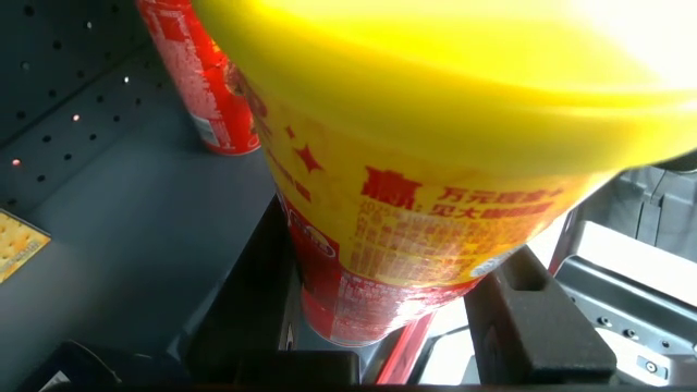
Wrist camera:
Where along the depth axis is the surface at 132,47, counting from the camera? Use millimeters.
288 mm

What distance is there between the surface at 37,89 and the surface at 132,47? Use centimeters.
8 cm

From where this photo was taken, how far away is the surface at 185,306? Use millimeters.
238 mm

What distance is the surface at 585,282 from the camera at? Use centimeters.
40 cm

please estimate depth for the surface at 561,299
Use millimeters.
78 mm

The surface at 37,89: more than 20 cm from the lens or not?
yes

